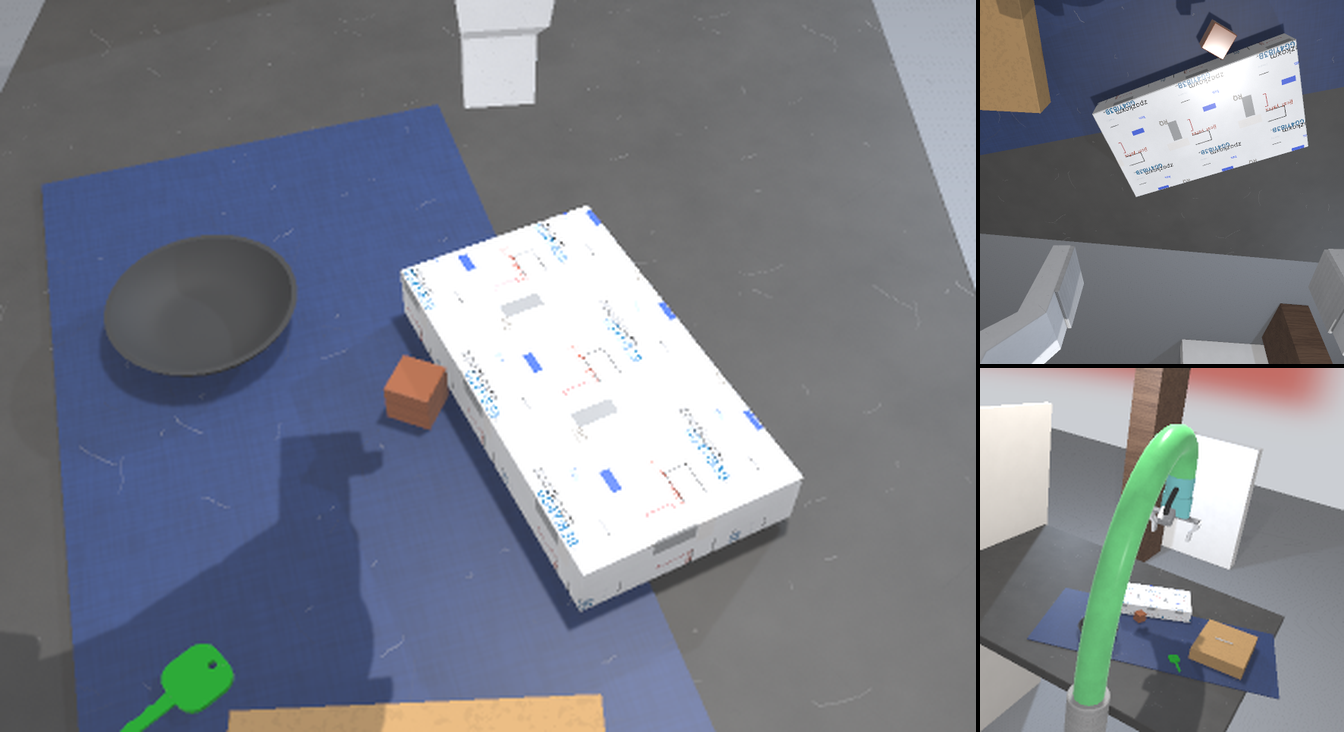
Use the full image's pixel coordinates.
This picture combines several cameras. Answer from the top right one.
Depth-wise, of the point at (1301, 211) and the cube at (1217, 39), the nearer is the cube at (1217, 39).
From the camera's viewpoint, the farther of the point at (1257, 297) and the box at (1208, 117) is the point at (1257, 297).
Out of the point at (1252, 8) and the point at (1209, 340), the one further from the camera is the point at (1209, 340).
The scene depth at the point at (1056, 163) is 0.389 m.
From the lens, the point at (1244, 344) is about 2.137 m away.
The point at (1172, 73) has a depth from the camera of 0.319 m.
The distance separating the box at (1208, 117) and the cube at (1217, 39) is roughly 0.073 m.
From the point at (1172, 73) to the point at (1056, 163) it is 0.186 m.
